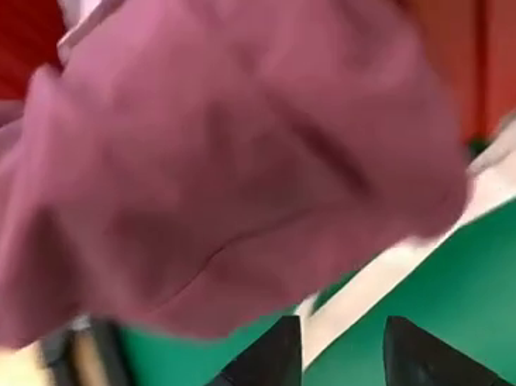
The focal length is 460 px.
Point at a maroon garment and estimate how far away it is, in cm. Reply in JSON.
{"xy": [169, 155], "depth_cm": 11.3}
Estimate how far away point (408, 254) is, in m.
0.304
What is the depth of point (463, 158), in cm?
11.6
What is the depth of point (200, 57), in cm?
10.8
